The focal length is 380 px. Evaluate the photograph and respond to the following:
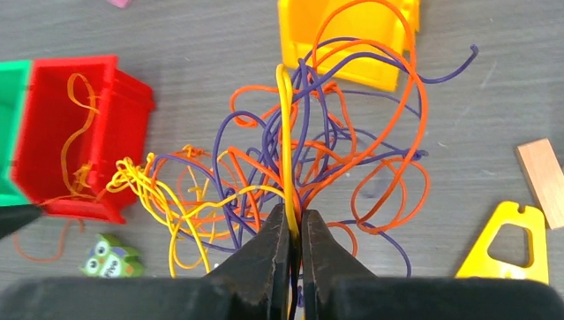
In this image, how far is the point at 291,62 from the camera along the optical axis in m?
0.394

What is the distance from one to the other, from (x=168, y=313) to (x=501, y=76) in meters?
0.398

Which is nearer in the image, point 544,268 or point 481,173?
point 544,268

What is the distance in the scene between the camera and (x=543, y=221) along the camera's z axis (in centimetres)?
30.4

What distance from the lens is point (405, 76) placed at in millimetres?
384

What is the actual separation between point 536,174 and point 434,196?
0.087m

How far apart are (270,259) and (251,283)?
1.5cm

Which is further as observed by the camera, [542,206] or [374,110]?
[374,110]

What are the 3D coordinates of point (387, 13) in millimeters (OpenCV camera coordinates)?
(112, -155, 402)

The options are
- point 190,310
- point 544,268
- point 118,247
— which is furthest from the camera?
point 118,247

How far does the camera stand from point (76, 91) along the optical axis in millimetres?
488

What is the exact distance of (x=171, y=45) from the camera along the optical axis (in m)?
0.498

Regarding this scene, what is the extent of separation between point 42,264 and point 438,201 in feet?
1.608

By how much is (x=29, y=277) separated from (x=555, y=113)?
63.3 cm

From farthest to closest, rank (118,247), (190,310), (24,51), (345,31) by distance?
1. (24,51)
2. (118,247)
3. (345,31)
4. (190,310)

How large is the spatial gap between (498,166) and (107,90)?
39.9 centimetres

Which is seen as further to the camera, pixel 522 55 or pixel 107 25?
pixel 107 25

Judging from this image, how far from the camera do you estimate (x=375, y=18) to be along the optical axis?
406 mm

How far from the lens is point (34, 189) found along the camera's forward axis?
0.458 metres

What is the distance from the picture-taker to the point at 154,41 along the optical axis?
508 millimetres

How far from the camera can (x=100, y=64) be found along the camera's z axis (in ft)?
1.400

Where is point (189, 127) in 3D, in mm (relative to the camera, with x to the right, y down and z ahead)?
(-110, -38, 464)

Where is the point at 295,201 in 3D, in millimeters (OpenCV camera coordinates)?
(5, 14, 131)
